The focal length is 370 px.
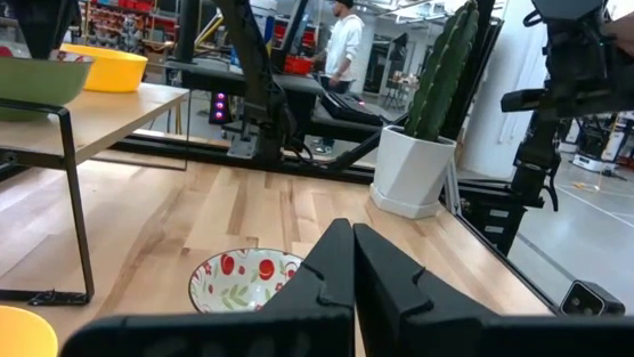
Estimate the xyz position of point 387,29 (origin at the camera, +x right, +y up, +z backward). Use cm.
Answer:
(86.2, 183.8, -449.5)

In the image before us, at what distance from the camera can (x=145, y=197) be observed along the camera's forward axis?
0.596 metres

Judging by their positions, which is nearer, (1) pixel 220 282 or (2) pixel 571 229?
(1) pixel 220 282

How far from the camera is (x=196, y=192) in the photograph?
656 millimetres

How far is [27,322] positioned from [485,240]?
2.300 ft

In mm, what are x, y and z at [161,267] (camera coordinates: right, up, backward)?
(-186, -106, -443)

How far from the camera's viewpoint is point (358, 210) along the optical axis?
733mm

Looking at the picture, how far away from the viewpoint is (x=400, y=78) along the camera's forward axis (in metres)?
4.390

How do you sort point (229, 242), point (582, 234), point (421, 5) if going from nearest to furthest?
point (229, 242), point (582, 234), point (421, 5)

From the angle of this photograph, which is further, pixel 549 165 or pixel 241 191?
pixel 549 165

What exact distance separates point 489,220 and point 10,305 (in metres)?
1.129

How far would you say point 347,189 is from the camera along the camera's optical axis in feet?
2.685

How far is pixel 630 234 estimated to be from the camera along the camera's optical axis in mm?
3128

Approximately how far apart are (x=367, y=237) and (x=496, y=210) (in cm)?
115.4

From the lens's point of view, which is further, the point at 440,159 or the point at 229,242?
the point at 440,159

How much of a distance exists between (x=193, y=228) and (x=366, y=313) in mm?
499

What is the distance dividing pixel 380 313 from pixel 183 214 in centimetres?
54.5

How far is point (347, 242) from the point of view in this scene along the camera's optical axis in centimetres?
8.9

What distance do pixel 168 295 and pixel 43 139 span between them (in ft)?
0.666

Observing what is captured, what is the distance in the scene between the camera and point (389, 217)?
2.405 ft

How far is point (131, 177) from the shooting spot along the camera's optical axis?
65.7cm

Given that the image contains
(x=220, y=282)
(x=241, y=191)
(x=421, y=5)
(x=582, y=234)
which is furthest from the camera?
(x=421, y=5)

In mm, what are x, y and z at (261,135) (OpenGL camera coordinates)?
(-125, 98, -835)
